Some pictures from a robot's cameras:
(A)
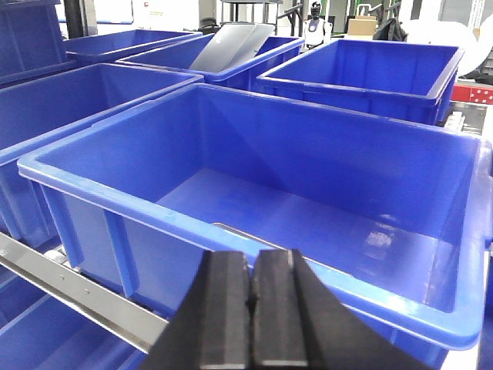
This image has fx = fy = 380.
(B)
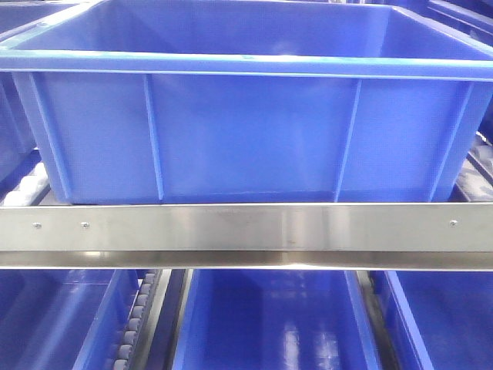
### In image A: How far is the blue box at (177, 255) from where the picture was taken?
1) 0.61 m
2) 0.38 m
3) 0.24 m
2

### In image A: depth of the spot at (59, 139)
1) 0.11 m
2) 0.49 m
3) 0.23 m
2

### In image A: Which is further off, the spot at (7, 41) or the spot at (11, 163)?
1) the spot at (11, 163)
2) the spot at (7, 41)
2

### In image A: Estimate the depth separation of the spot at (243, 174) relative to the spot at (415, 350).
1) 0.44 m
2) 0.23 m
1

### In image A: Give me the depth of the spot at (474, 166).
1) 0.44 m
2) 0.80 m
1

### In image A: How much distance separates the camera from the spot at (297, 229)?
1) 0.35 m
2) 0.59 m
2

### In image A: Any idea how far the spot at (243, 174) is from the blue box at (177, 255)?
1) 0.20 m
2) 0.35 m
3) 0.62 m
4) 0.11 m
2

